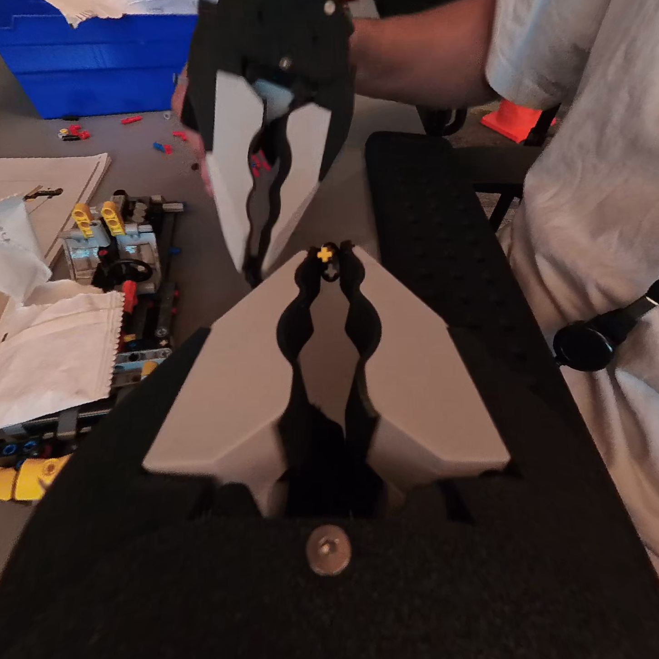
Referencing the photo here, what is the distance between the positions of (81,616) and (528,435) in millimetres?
73

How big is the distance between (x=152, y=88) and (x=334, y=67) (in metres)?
0.346

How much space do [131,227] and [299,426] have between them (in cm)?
21.9

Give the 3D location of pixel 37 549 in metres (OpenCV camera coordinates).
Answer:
(-0.042, 0.031, 0.057)

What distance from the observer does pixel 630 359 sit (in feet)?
0.706

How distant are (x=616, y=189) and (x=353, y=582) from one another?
30.1 centimetres

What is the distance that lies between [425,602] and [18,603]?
2.07 inches

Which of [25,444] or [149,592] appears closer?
[149,592]

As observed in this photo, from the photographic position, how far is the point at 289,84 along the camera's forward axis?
194 mm

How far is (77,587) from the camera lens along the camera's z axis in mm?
51

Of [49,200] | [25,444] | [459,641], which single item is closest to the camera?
[459,641]

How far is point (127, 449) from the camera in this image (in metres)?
0.069

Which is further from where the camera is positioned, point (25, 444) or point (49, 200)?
point (49, 200)

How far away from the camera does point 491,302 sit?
24.9 cm

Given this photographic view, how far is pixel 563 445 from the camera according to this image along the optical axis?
0.227 ft

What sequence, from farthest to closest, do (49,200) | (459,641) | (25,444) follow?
(49,200) → (25,444) → (459,641)

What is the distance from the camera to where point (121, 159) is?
37.3cm

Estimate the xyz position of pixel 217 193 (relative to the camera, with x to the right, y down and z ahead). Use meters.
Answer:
(-0.059, -0.074, 0.190)

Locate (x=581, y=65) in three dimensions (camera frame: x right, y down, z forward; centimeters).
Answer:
(21.8, -22.9, 29.2)

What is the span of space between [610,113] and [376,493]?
296 mm

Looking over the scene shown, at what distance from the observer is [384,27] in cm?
30.2

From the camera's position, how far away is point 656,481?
0.214m
